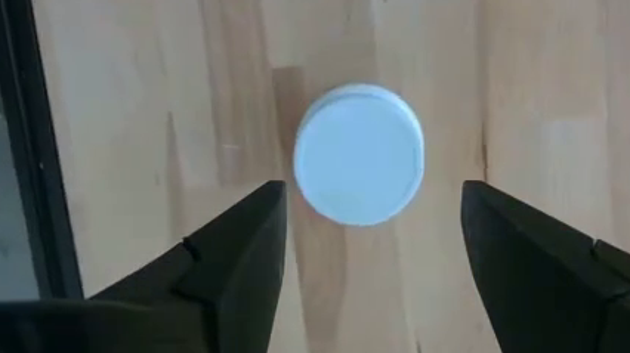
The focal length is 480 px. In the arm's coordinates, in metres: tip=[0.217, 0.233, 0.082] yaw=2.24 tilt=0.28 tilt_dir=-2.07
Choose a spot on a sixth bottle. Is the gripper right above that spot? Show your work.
Sixth bottle: at (357, 154)
Where the gripper would land: (387, 188)
Error right in the picture: about -0.009 m
Error up in the picture: about 0.010 m
Picture right, in the arm's axes = (cos(yaw), sin(yaw)) = (cos(2.24), sin(2.24)) = (-0.620, 0.784)
Picture up, in the arm's axes = (-sin(yaw), cos(yaw)) = (-0.784, -0.620)
Move = error right * picture right + error up * picture up = -0.009 * (-0.620, 0.784) + 0.010 * (-0.784, -0.620) = (-0.002, -0.013) m
New position = tip + move = (0.217, 0.233) + (-0.002, -0.013) = (0.215, 0.220) m
Distance to move = sqrt((-0.002)^2 + (-0.013)^2) = 0.013 m
Lined up (within 0.02 m)? 0.013 < 0.02, so yes
